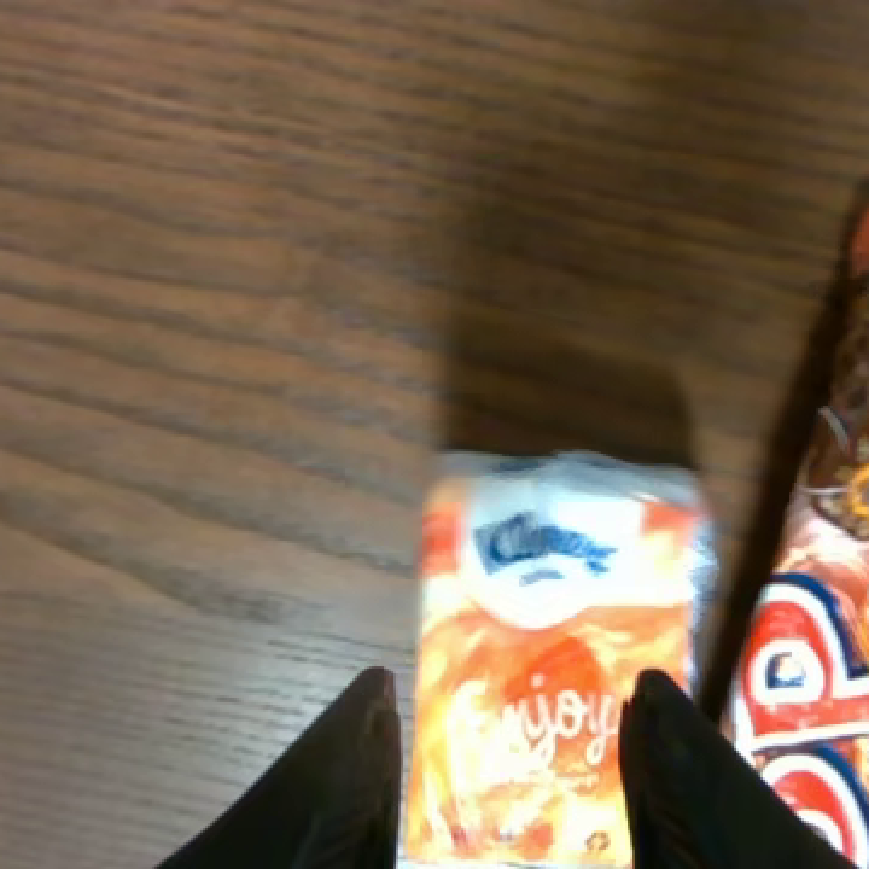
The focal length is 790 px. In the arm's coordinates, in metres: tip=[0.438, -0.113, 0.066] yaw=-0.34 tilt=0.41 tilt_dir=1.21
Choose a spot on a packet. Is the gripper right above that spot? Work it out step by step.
Packet: at (566, 568)
Where the gripper would land: (497, 624)
Error right in the picture ≈ 0.013 m
Error up in the picture ≈ 0.009 m
Picture right, in the arm's axes = (cos(yaw), sin(yaw)) = (cos(-0.34), sin(-0.34)) = (0.943, -0.333)
Picture up, in the arm's axes = (-sin(yaw), cos(yaw)) = (0.333, 0.943)
Move = error right × picture right + error up × picture up = 0.013 × (0.943, -0.333) + 0.009 × (0.333, 0.943) = (0.015, 0.004) m
Goal = tip + move = (0.438, -0.113) + (0.015, 0.004) = (0.453, -0.109) m
Length of the move = √(0.015² + 0.004²) = 0.016 m
Lined up (within 0.02 m)? 0.016 < 0.02, so yes
